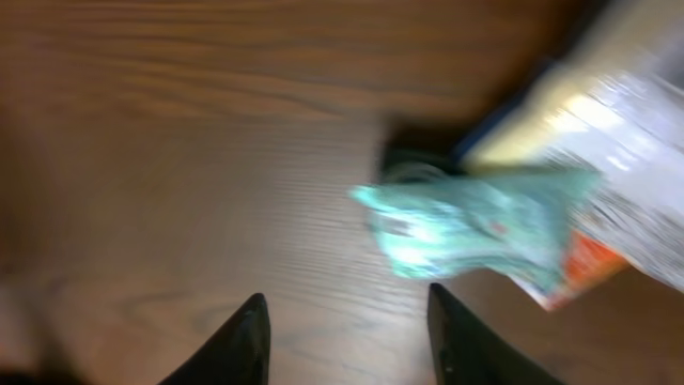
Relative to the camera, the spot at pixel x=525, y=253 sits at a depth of 0.194 meters.
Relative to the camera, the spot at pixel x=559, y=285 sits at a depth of 0.227 meters.
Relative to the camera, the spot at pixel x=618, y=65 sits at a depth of 0.145 meters.
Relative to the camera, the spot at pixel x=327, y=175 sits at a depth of 0.275 meters.
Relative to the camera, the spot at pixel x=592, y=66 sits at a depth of 0.151 meters.
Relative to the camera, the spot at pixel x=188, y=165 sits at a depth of 0.306 meters.
